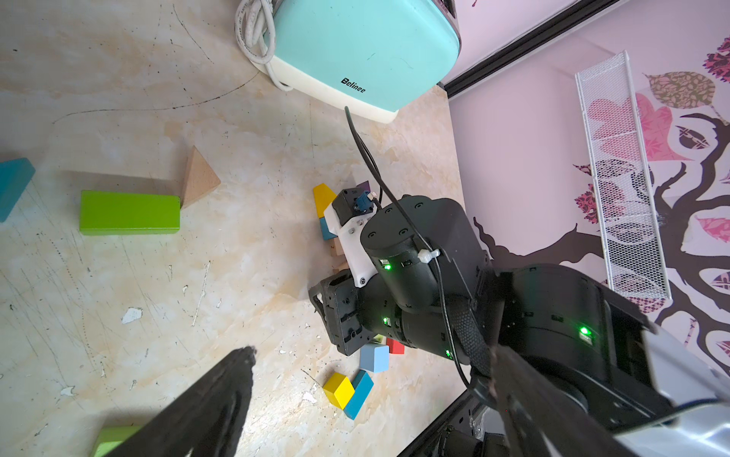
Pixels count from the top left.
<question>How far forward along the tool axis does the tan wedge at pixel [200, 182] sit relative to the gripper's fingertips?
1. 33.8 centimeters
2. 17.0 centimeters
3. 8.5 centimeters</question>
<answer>2. 17.0 centimeters</answer>
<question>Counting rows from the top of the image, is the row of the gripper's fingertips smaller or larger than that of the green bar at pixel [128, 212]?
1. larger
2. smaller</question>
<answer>1. larger</answer>
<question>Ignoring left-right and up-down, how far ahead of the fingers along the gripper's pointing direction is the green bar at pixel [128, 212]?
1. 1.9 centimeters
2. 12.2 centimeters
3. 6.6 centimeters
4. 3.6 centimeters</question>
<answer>2. 12.2 centimeters</answer>
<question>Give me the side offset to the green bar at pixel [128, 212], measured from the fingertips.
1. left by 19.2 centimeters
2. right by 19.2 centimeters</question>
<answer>1. left by 19.2 centimeters</answer>
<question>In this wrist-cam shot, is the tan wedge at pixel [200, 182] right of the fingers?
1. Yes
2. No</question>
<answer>2. No</answer>
